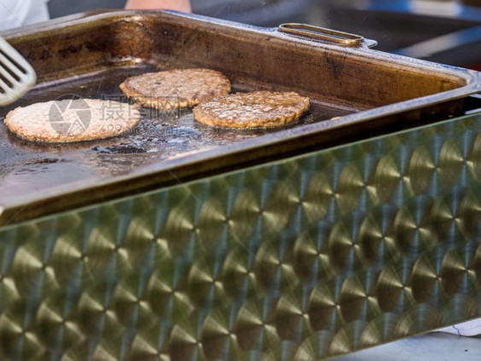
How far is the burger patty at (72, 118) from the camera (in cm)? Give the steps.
Edges: (4, 124), (141, 115)
Real span ≈ 12.8 cm
Span in pixels = √((141 - 4)² + (124 - 115)²) = 137 px
Focal length ≈ 2160 px
Distance from the camera = focal length × real span / span in pixels = 2160 × 12.8 / 137 = 201.8 cm
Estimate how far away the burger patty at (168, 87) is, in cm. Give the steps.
Edges: (126, 96), (229, 80)
Real span ≈ 10.2 cm
Span in pixels = √((229 - 126)² + (96 - 80)²) = 104 px
Distance from the camera = focal length × real span / span in pixels = 2160 × 10.2 / 104 = 211.8 cm
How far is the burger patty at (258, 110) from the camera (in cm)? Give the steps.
Edges: (193, 109), (309, 109)
Real span ≈ 11.0 cm
Span in pixels = 309 - 193 = 116 px
Distance from the camera = focal length × real span / span in pixels = 2160 × 11.0 / 116 = 204.8 cm
